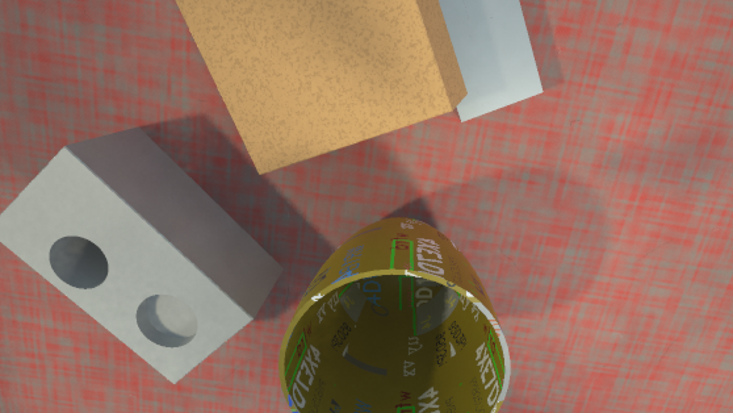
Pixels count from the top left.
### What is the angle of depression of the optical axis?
72 deg.

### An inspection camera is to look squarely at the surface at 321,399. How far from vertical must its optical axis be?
88 deg.

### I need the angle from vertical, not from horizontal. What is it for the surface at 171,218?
0 deg.

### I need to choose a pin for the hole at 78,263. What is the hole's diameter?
25 mm.

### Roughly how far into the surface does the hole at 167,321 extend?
8 mm.

